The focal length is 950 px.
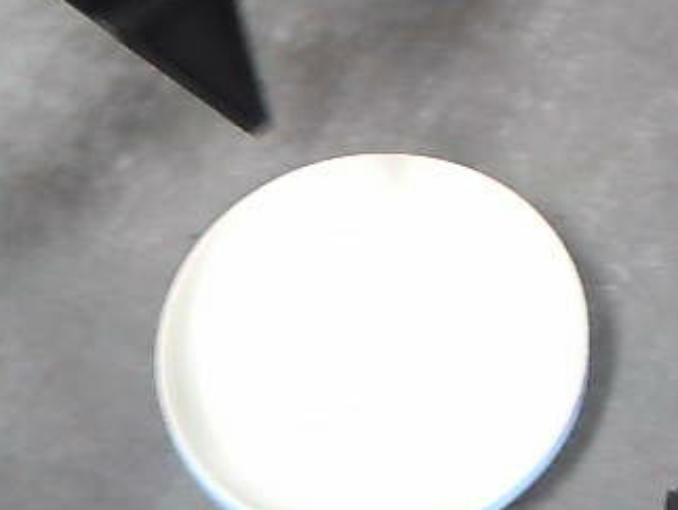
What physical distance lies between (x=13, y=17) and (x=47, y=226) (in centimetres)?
20.5

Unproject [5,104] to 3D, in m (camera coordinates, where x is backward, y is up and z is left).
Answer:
(-0.624, 0.099, 0.219)

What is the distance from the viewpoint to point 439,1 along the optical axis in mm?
619

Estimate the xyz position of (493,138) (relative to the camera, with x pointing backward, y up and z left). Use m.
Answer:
(-0.546, 0.066, -0.088)

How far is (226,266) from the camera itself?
0.497 meters

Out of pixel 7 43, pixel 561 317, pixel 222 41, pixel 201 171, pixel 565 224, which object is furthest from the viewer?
pixel 7 43

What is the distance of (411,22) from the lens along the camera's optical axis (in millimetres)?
611

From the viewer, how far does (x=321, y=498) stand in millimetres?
431

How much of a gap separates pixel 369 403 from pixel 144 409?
11.5 cm

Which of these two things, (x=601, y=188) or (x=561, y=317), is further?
(x=601, y=188)

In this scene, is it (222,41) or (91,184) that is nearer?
(222,41)

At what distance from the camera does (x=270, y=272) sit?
0.492m

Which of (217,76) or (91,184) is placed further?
(91,184)

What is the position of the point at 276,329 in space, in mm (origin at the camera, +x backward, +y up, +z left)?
(-477, -38, 31)

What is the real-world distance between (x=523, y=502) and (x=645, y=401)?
7.5 cm

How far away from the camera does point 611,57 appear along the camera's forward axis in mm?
567

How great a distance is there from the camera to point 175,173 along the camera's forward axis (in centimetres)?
56.4

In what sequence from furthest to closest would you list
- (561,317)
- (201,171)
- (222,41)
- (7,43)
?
1. (7,43)
2. (201,171)
3. (561,317)
4. (222,41)

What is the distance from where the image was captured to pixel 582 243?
495 mm

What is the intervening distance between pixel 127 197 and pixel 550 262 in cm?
25.0

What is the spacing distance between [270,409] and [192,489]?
5.3 cm

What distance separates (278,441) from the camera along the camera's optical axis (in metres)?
0.445

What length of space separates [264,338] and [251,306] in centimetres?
2.0
